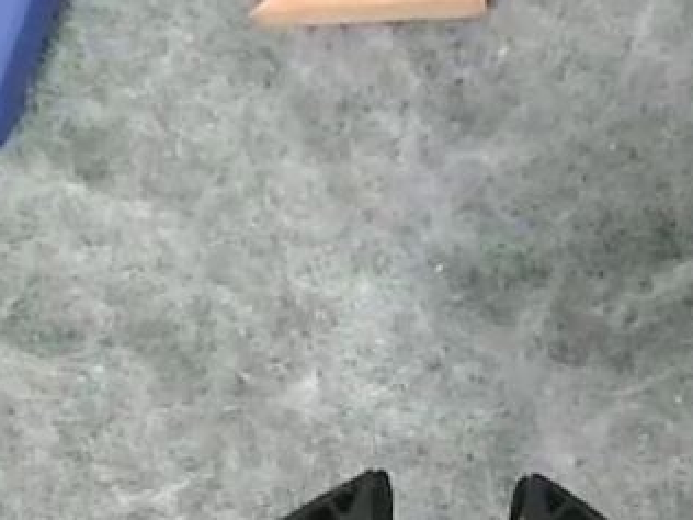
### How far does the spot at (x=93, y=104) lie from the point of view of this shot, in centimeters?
around 16.9 centimeters

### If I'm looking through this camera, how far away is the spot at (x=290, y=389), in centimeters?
around 16.4 centimeters

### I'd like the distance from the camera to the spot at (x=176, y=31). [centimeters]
around 16.7 centimeters

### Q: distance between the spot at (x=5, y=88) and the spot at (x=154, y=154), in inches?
around 0.9 inches

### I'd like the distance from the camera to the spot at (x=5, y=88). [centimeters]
around 16.4 centimeters

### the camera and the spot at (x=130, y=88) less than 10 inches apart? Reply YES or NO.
YES

